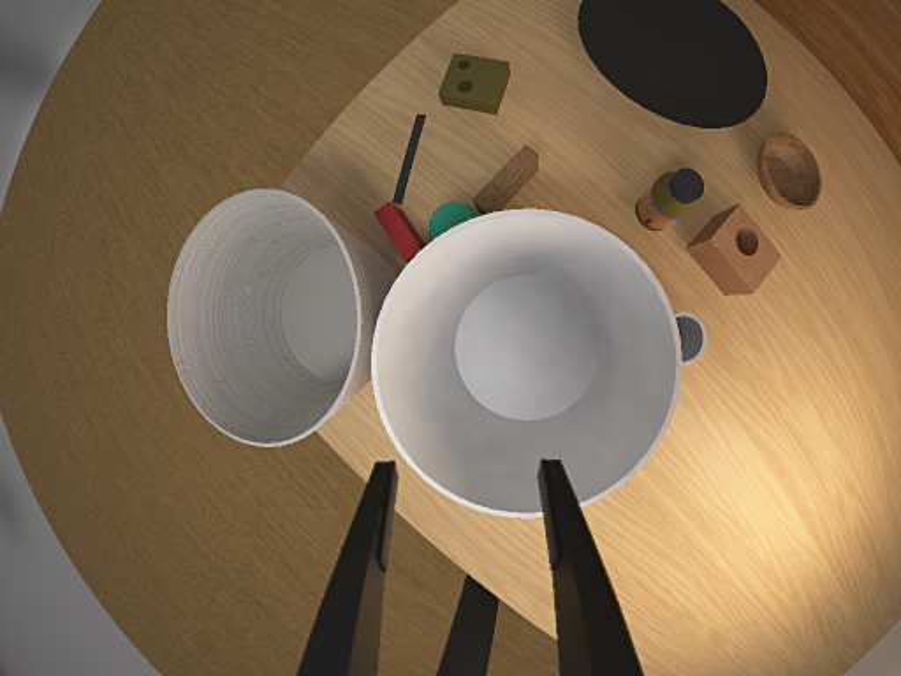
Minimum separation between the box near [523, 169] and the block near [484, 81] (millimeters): 69
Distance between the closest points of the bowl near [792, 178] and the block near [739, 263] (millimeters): 69
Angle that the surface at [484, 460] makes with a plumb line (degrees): 11
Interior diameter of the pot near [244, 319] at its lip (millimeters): 210
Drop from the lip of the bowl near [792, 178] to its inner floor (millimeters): 36
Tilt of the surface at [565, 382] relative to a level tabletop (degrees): 0
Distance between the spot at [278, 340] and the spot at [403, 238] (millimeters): 211
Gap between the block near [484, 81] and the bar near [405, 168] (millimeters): 25
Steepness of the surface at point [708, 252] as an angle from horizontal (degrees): 89
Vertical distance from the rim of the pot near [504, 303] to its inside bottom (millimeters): 154
